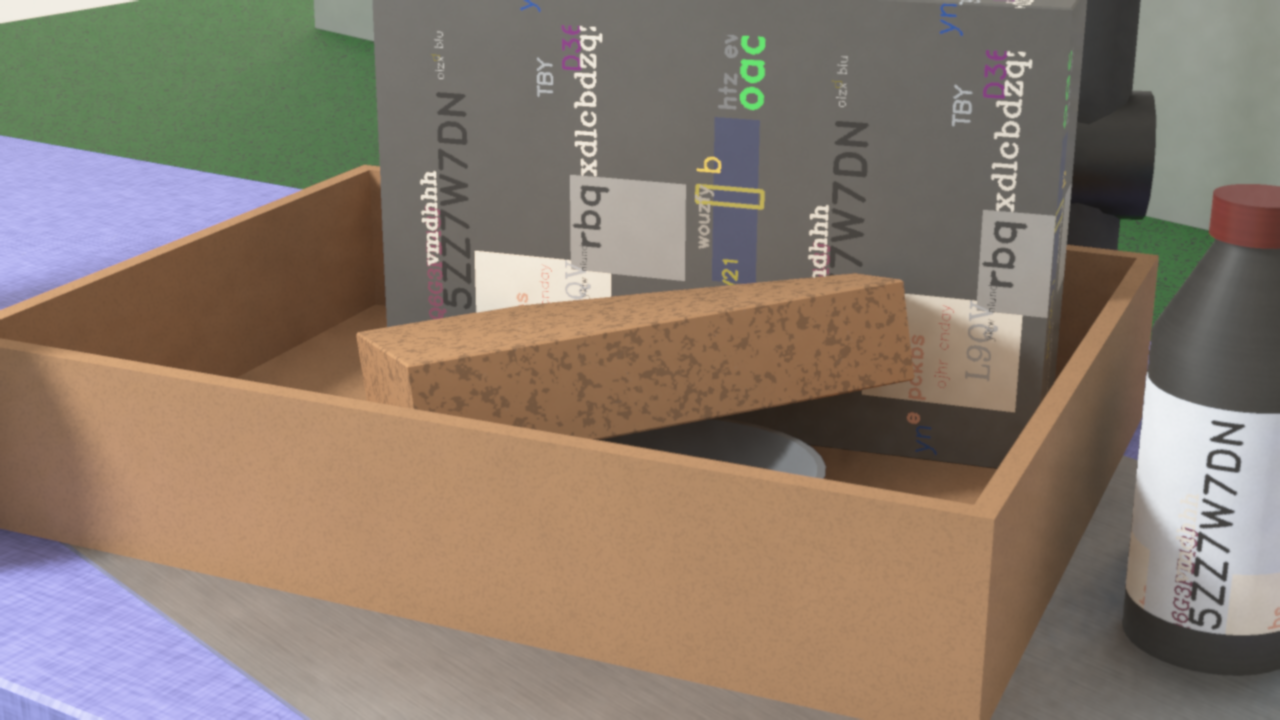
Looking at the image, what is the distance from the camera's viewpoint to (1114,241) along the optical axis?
2.823 feet

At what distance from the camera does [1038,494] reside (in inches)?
23.39

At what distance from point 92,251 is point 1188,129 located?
9.321 feet

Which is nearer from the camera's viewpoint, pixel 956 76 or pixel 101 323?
pixel 956 76

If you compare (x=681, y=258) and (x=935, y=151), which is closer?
(x=935, y=151)

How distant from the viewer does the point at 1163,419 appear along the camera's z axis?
0.586 metres

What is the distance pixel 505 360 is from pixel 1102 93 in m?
0.331

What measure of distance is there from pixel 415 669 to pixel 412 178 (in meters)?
0.267

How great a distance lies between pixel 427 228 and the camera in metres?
0.799

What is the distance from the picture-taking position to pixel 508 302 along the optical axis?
2.618 ft

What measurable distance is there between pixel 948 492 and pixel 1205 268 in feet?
0.591

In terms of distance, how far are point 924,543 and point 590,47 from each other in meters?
0.294

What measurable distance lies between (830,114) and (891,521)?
0.232 m

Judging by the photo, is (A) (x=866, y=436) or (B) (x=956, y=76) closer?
(B) (x=956, y=76)

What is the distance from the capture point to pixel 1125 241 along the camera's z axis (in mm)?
3460

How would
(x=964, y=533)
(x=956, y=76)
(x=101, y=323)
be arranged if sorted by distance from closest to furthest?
(x=964, y=533) < (x=956, y=76) < (x=101, y=323)

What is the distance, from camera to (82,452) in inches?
26.40

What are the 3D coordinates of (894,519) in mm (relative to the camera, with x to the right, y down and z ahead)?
(76, 47, 544)

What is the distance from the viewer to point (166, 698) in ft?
1.918

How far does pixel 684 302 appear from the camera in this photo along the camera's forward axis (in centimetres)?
72.4

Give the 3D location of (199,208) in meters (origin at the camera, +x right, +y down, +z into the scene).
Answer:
(-0.279, -0.096, 1.158)

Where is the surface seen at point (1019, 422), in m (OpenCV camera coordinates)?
(0.154, 0.025, 0.740)

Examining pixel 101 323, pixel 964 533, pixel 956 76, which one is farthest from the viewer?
pixel 101 323
